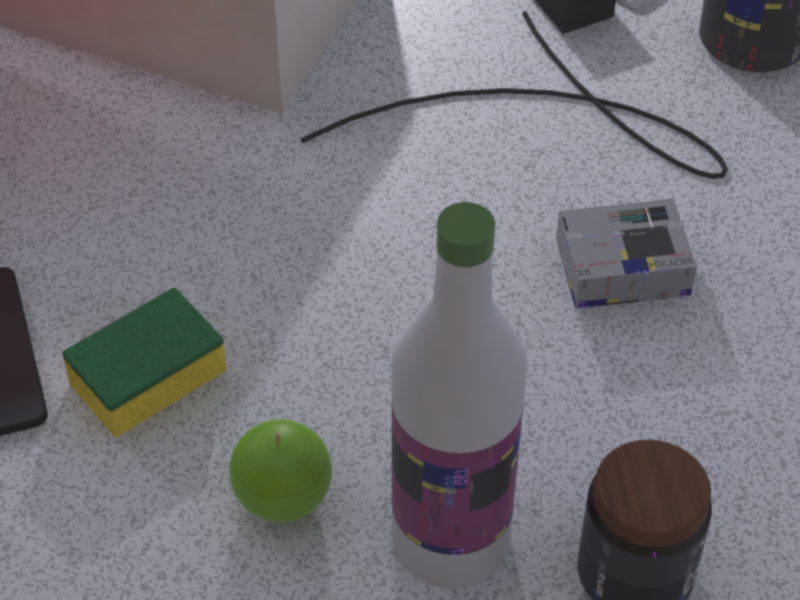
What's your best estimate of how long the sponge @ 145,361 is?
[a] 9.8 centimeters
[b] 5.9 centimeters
[a]
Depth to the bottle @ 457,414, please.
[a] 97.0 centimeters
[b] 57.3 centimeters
[a]
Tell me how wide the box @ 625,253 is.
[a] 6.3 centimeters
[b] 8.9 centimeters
[b]
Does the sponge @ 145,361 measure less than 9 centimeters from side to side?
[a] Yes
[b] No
[a]
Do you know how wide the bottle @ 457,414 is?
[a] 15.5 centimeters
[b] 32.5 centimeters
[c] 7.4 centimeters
[c]
